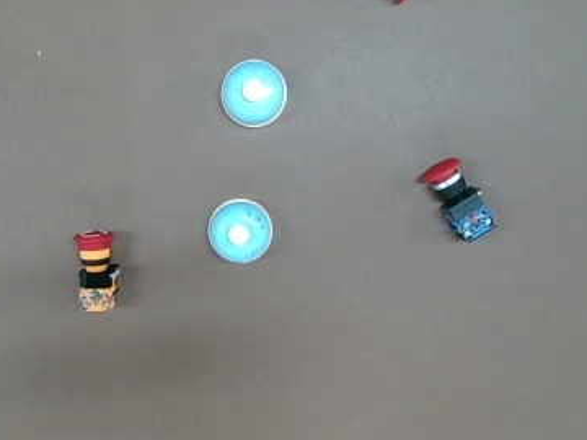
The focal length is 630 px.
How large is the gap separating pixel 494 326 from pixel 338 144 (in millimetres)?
248

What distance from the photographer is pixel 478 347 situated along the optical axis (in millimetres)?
662

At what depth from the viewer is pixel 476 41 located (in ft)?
2.064

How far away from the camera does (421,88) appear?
631 millimetres

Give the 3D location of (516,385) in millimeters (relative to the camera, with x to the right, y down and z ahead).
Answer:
(231, 173, 668)

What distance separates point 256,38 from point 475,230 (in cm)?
28.1

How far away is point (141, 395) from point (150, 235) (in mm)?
171

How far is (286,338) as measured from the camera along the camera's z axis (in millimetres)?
651

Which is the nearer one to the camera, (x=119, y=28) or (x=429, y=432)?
(x=119, y=28)

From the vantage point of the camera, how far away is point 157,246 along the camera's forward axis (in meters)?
0.635

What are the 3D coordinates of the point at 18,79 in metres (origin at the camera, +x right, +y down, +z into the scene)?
(-0.272, -0.140, 0.610)

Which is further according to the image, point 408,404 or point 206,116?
point 408,404

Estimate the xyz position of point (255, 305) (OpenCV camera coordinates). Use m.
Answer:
(-0.040, 0.088, 0.646)

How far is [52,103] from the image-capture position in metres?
0.615

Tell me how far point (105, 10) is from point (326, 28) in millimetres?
216

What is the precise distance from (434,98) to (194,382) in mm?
376

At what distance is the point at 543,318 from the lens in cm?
66.1

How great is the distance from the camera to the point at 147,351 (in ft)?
2.118

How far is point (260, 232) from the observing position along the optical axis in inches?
24.13

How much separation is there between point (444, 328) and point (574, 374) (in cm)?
14.6
